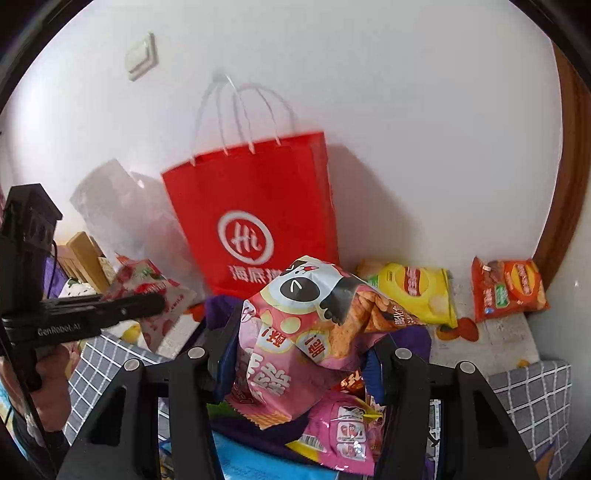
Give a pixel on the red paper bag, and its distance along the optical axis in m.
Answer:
(255, 222), 0.283 m

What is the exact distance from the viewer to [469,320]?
29.4 centimetres

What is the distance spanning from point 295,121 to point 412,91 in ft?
0.59

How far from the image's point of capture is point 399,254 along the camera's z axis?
0.39m

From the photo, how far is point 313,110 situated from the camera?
283 mm

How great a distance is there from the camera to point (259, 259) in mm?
319

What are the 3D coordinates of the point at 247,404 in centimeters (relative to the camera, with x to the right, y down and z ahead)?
(-2.0, 5.9, 7.2)

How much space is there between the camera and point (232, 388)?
7.4cm

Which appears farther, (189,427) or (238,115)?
(238,115)

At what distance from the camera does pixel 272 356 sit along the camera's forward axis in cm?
7.2

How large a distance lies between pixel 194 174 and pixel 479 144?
0.42 meters

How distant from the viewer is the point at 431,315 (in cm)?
29.5

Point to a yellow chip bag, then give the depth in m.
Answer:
(417, 292), 0.321 m

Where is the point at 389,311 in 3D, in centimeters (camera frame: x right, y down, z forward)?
(3.0, 2.1, 7.2)

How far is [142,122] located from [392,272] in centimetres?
56.9

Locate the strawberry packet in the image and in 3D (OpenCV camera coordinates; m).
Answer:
(172, 302), at (-0.107, 0.043, 0.167)

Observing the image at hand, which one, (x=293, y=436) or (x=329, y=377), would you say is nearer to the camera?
(x=329, y=377)

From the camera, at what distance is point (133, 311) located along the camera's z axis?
0.13m

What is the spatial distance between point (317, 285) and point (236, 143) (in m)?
0.34

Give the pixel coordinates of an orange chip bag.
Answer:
(510,288)

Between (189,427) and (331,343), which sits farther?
(331,343)

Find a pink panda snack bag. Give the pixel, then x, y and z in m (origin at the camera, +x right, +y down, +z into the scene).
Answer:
[307,332], at (0.002, 0.028, 0.074)
